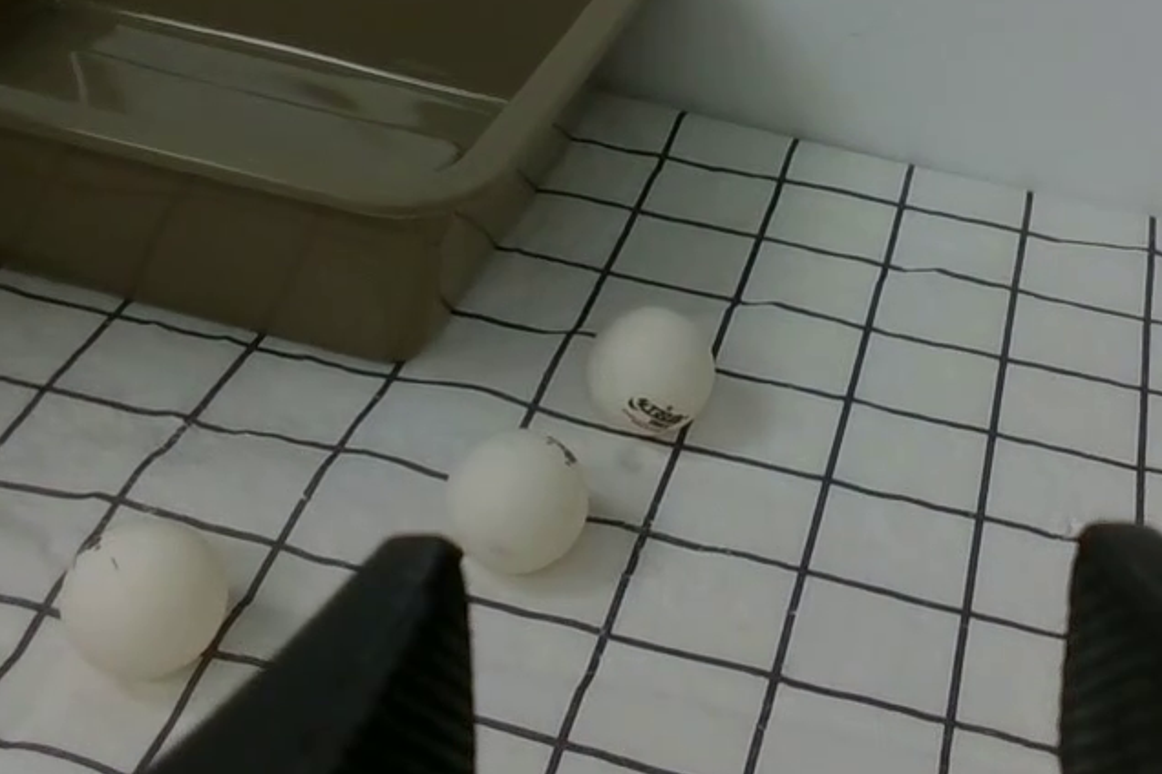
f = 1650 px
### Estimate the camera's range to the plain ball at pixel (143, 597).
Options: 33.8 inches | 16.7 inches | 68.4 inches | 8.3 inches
16.7 inches

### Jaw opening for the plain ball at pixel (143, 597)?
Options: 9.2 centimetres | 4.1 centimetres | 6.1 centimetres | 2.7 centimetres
4.1 centimetres

